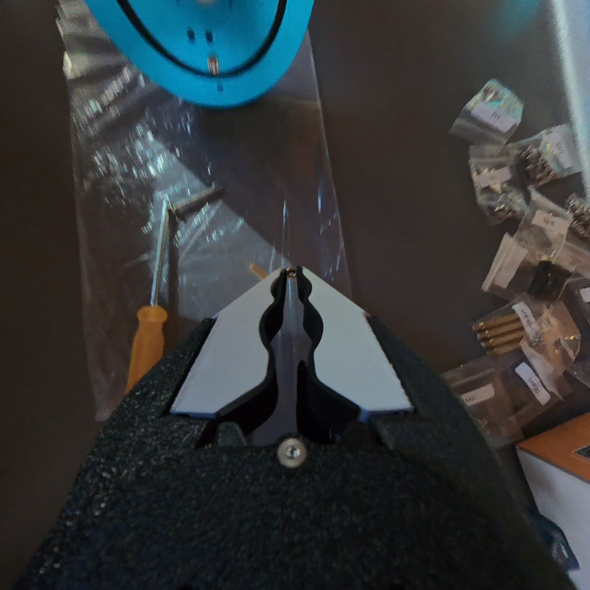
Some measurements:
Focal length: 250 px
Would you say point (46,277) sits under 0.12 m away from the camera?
no
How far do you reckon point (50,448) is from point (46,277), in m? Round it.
0.11 m
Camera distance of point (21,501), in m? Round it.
0.15 m
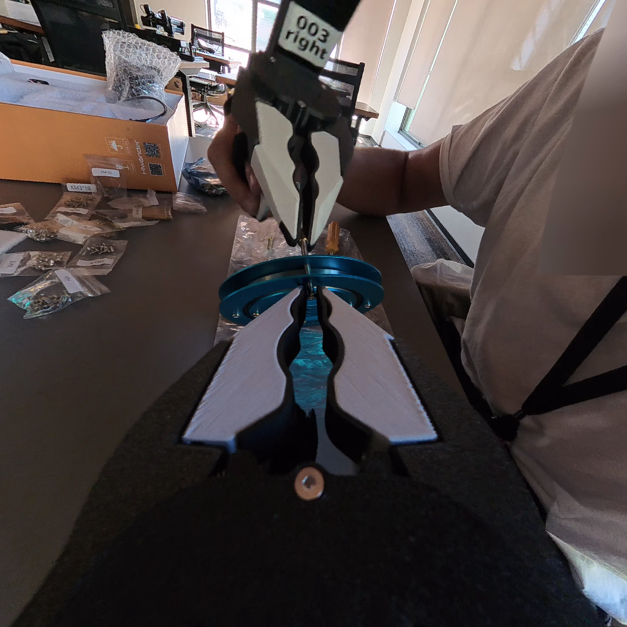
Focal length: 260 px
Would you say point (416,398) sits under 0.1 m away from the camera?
yes
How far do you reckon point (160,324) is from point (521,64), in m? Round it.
3.11 m
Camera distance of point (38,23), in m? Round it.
1.68 m
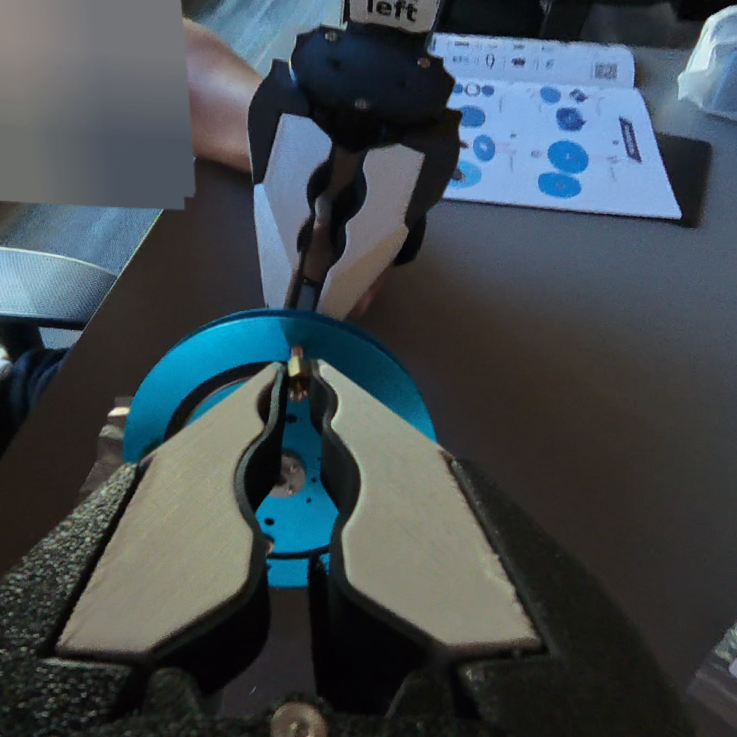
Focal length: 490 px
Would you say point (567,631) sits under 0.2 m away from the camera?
yes
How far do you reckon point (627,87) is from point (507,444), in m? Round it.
0.44 m
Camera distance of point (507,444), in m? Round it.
0.27 m
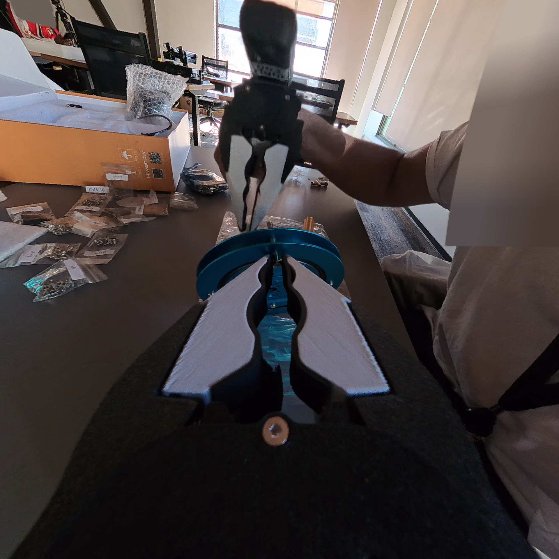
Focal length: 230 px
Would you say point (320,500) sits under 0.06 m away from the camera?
yes
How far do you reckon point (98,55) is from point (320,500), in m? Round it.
2.55 m
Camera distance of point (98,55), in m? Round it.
1.61 m
